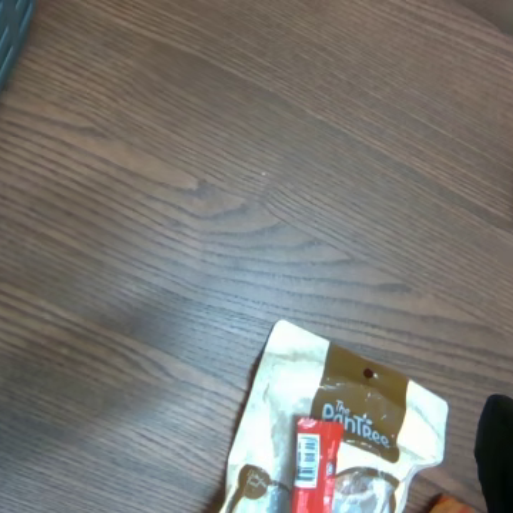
Q1. In this wrist-cam shot, is the packet at (317, 382) right of the fingers?
1. No 2. Yes
A1. 2

Q2. Along the approach direction, how far must the gripper still advance to reach the packet at (317, 382)?
1. 87 millimeters 2. 384 millimeters 3. 182 millimeters 4. 808 millimeters
A2. 3

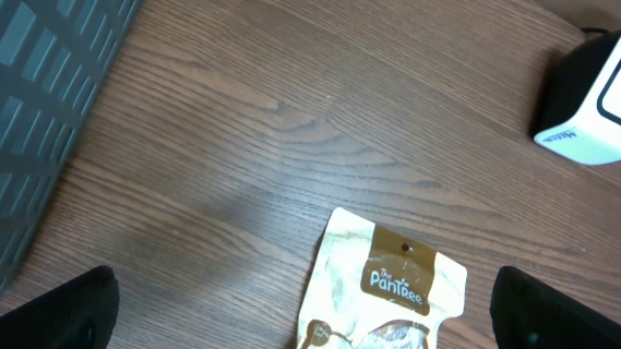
Q3. In this wrist-cam shot, is the packet at (386, 287) right of the fingers?
1. No 2. Yes
A3. 2

Q4. Along the approach direction, how far must the gripper still advance to reach the packet at (386, 287)?
1. 123 millimeters 2. 176 millimeters
A4. 2

